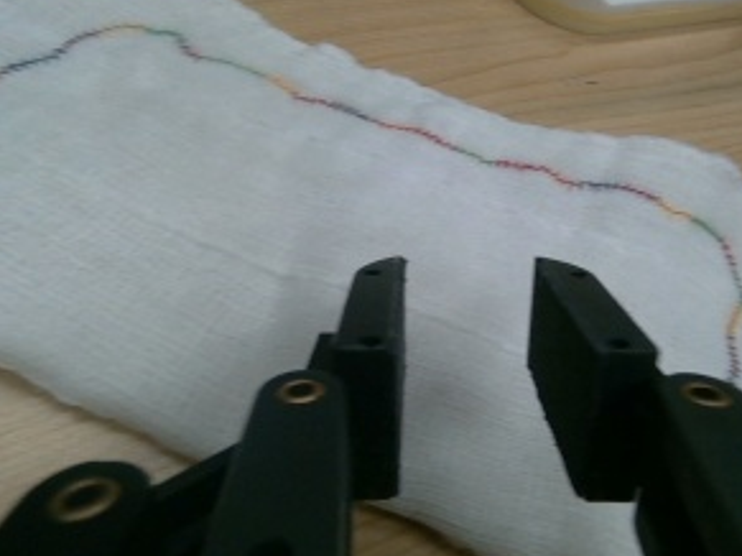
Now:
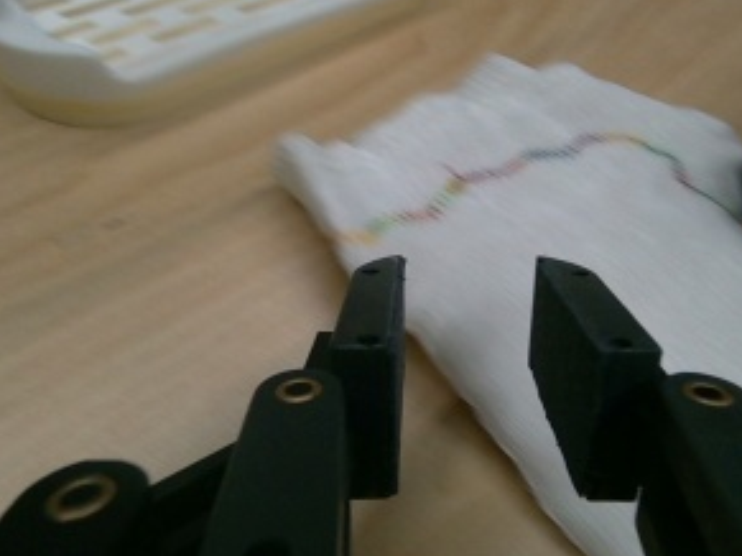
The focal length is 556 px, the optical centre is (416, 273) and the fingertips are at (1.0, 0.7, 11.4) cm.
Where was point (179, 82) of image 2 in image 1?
[625, 15]
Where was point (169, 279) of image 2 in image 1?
[626, 119]
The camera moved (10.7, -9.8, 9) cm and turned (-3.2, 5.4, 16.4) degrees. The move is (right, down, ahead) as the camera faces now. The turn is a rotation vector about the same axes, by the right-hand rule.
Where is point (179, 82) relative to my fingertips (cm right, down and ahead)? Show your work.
Same point in image 1: (625, 15)
Lens distortion: small
With the camera's turn undone = (625, 15) rotated by (3.2, -5.4, -16.4) degrees = (488, -59)
Shift in x = 488 - 179 = 309 px
Pixels from centre = 488 - 416 = 72 px
Depth = (focal length * move right - pixels from centre * move ahead) / shift = (556 * 10.7 - 72 * 9) / 309 = (5949.2 - 648) / 309 = 5301.2 / 309 = 17.2 cm
Right of the camera = (x - centre x) * depth / focal length = (179 - 416) * 17.2 / 556 = -7.3 cm
Down from the camera = (y - centre y) * depth / focal length = (82 - 273) * 17.2 / 556 = -5.9 cm
From the fingertips = (right, down, depth) - fingertips = (-7.3, -5.9, 17.2) - (1.0, 0.7, 11.4) = (-8.3, -6.6, 5.8) cm
Between the fingers? no
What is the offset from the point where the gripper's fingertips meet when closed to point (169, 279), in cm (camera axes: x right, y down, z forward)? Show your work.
Same point in image 1: (626, 119)
Lens distortion: small
With the camera's turn undone = (626, 119) rotated by (3.2, -5.4, -16.4) degrees = (517, 44)
Shift in x = 517 - 169 = 348 px
Pixels from centre = 517 - 416 = 101 px
Depth = (focal length * move right - pixels from centre * move ahead) / shift = (556 * 10.7 - 101 * 9) / 348 = (5949.2 - 909) / 348 = 5040.2 / 348 = 14.5 cm
Right of the camera = (x - centre x) * depth / focal length = (169 - 416) * 14.5 / 556 = -6.4 cm
Down from the camera = (y - centre y) * depth / focal length = (279 - 273) * 14.5 / 556 = 0.2 cm
From the fingertips = (right, down, depth) - fingertips = (-6.4, 0.2, 14.5) - (1.0, 0.7, 11.4) = (-7.4, -0.5, 3.1) cm
Between the fingers? no
